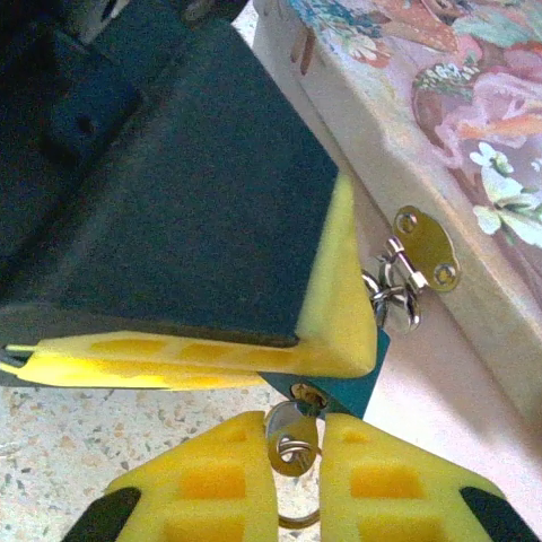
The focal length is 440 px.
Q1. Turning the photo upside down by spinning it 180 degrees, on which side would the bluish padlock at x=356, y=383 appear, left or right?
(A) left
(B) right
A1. (A)

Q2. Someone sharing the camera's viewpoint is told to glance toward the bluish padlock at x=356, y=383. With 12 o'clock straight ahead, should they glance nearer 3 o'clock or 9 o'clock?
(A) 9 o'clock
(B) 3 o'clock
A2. (B)

